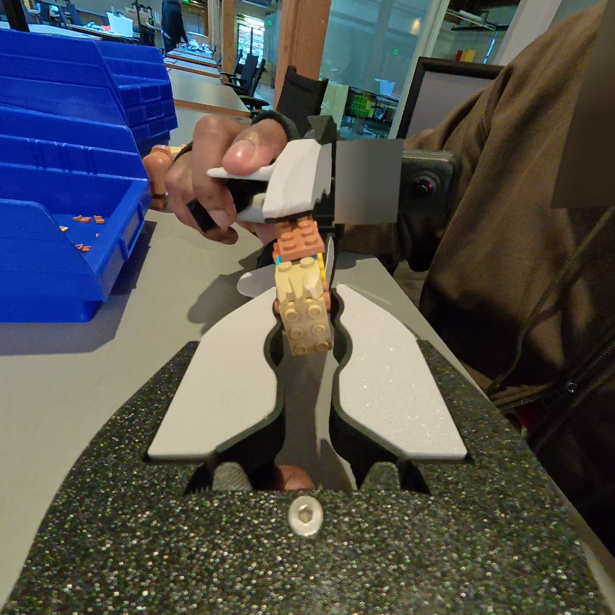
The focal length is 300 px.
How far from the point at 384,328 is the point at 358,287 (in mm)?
260

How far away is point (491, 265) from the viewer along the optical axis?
306mm

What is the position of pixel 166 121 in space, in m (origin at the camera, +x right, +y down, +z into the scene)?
(-0.287, -0.379, 0.617)

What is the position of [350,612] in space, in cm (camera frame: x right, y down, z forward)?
(0.6, 4.1, 3.9)

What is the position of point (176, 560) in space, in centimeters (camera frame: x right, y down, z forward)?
(-2.0, 3.8, 4.4)

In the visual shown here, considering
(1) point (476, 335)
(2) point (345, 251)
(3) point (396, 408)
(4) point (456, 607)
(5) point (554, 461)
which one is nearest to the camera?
(4) point (456, 607)

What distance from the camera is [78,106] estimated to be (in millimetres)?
480

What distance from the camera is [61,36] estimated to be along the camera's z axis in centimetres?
42.9

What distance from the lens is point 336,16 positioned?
13.162 feet

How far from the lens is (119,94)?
1.527ft

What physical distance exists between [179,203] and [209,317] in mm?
100

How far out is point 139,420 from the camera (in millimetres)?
70

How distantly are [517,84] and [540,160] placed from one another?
90mm

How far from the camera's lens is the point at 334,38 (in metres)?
4.15

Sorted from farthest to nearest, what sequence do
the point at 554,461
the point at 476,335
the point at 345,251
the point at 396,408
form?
the point at 345,251, the point at 476,335, the point at 554,461, the point at 396,408

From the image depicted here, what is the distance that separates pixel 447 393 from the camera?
0.08 m

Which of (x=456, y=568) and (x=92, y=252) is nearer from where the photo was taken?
(x=456, y=568)

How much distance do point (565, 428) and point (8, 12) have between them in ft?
5.49

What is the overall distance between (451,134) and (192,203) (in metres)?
0.34

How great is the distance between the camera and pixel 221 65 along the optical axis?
4.67 meters

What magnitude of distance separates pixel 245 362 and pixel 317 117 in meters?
0.15

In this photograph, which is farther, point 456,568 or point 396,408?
point 396,408
